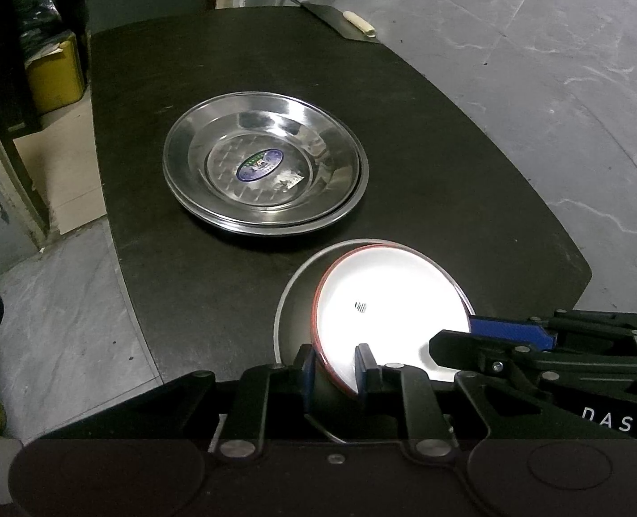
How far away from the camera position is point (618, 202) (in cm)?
28.9

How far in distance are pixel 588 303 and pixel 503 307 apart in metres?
0.246

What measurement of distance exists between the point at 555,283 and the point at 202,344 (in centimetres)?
35.4

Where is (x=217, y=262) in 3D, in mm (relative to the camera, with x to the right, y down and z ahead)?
(-70, 3, 224)

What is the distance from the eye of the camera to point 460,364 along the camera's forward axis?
0.487ft

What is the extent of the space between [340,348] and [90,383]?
943 millimetres

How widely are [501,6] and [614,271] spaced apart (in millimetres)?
392

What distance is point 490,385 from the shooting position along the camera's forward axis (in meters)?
0.080

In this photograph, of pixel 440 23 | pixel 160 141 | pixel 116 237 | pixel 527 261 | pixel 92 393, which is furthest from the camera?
pixel 92 393

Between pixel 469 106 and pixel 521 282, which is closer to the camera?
pixel 521 282

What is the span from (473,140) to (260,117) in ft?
0.951

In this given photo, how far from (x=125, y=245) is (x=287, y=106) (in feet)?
0.619

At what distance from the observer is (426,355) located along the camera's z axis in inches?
6.84

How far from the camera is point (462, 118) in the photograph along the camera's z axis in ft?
1.419

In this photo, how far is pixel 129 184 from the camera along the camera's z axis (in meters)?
0.241

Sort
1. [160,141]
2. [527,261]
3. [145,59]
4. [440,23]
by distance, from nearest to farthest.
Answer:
[160,141], [527,261], [145,59], [440,23]

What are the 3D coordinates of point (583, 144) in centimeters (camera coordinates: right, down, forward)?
(33.2, -15.0, 30.7)

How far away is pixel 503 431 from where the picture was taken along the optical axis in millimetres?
58

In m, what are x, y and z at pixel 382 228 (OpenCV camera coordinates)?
(0.053, -0.026, 0.276)

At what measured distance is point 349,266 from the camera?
0.582 feet

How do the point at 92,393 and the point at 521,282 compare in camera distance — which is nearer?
the point at 521,282

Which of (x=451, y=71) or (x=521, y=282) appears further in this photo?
(x=451, y=71)

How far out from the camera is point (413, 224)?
287 mm
